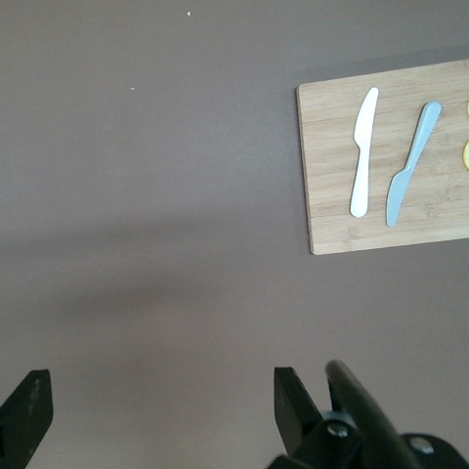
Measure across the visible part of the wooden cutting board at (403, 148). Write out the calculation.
True size ≈ 23.7 cm
Edge pixels: (394, 71), (414, 242)
Size in the image = √((414 − 394)² + (242 − 71)²) = 172 px
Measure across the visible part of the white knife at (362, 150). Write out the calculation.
True size ≈ 17.0 cm
Edge pixels: (356, 216), (368, 91)
Size in the image = √((368 − 356)² + (216 − 91)²) = 126 px
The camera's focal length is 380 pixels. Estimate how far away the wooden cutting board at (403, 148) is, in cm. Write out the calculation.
Distance from the camera = focal length × true size ÷ size in the image = 380 × 23.7 ÷ 172 = 52.4 cm
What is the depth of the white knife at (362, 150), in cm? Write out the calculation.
Distance from the camera = focal length × true size ÷ size in the image = 380 × 17.0 ÷ 126 = 51.3 cm
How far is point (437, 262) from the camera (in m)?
0.55
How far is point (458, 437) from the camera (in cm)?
58.3
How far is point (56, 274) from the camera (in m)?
0.59
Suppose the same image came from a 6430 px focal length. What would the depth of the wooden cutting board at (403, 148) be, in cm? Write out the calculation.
Distance from the camera = focal length × true size ÷ size in the image = 6430 × 23.7 ÷ 172 = 886.0 cm
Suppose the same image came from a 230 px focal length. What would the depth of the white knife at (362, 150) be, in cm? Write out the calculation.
Distance from the camera = focal length × true size ÷ size in the image = 230 × 17.0 ÷ 126 = 31.0 cm
